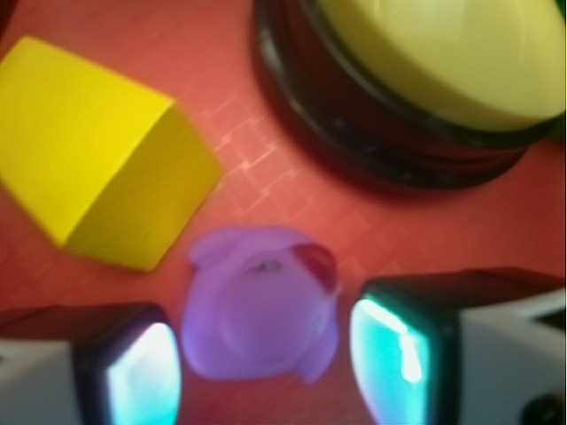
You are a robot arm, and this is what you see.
Input: How far does the point at (326, 103) lie from the point of view of this shot?
a) 0.3 inches b) 1.2 inches c) 2.5 inches d) 0.6 inches
Output: c
Input: Judging from the image, how far is the point at (455, 255) from the point at (326, 103)?
a) 2.4 inches b) 1.2 inches
Output: a
Input: How far apart, point to point, are the point at (381, 134) and the point at (40, 38)?
a) 2.0 inches b) 6.8 inches c) 1.1 inches d) 3.7 inches
Output: d
Input: how about the point at (263, 100), is it farther than 2 inches from the camera
a) No b) Yes
Output: b
Input: In terms of distance to the camera, which is greater: the point at (381, 134) or the point at (455, 255)?
a) the point at (455, 255) b) the point at (381, 134)
Output: a
